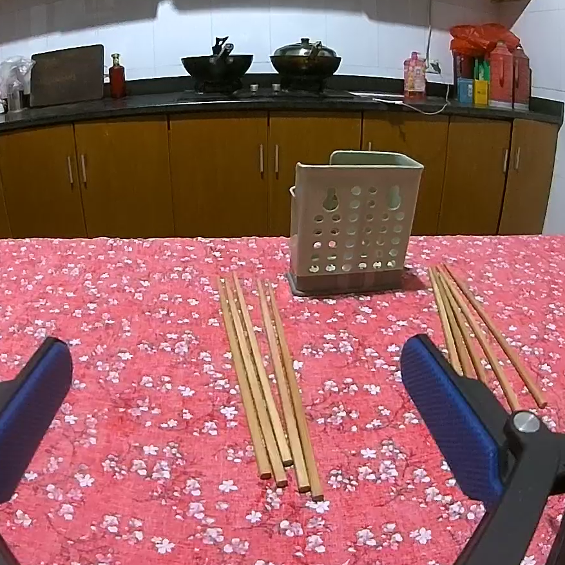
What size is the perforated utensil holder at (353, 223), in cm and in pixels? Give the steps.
Physical size ≈ 15.6 cm
Edge pixels: (355, 293), (357, 151)
Apparent size = √((357 - 355)² + (293 - 151)²) = 142 px
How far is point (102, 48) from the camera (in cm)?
178.4
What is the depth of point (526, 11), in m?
1.538
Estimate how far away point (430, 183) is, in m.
1.577
